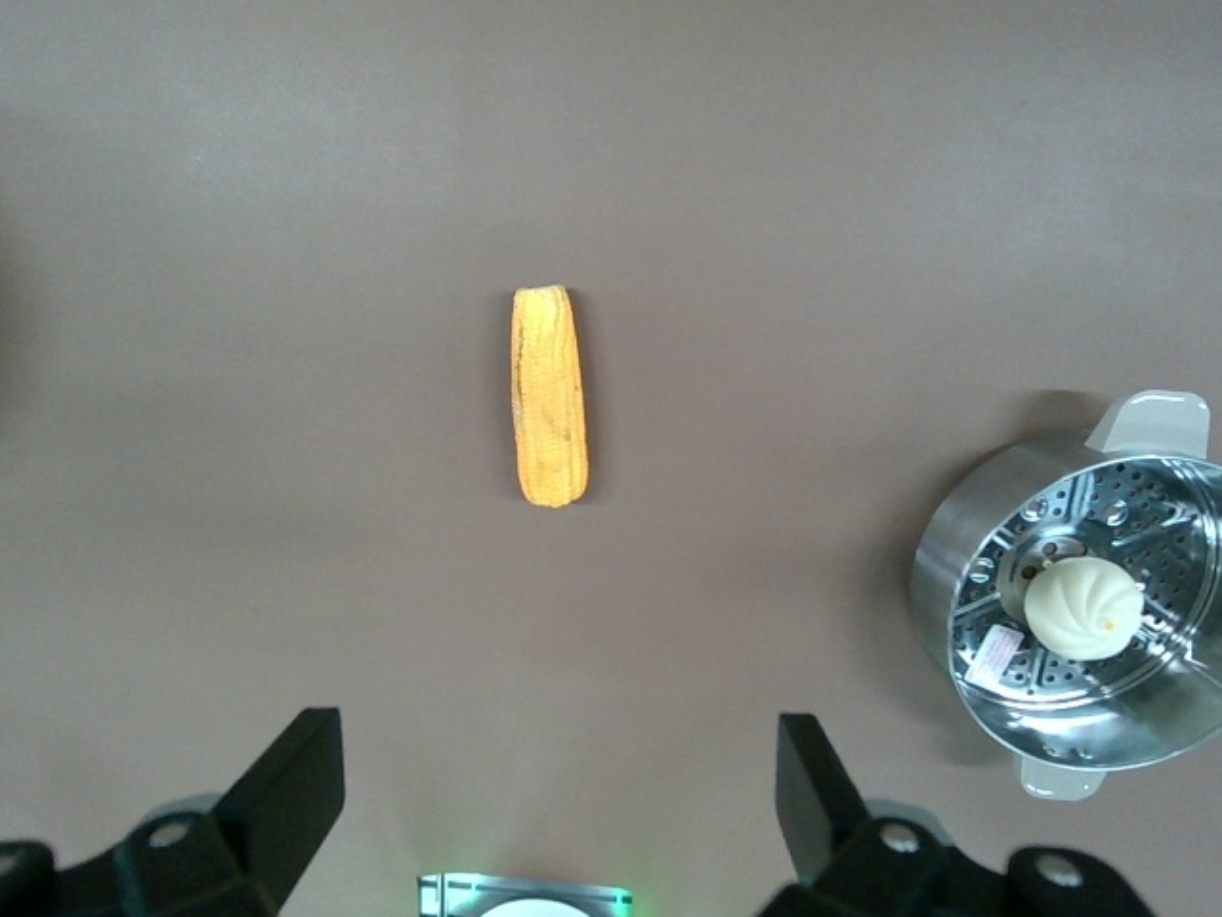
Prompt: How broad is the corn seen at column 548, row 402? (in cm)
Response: about 4.8 cm

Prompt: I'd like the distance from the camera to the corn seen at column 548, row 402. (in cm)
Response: about 49.6 cm

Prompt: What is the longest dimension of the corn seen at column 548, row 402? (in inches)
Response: about 5.8 in

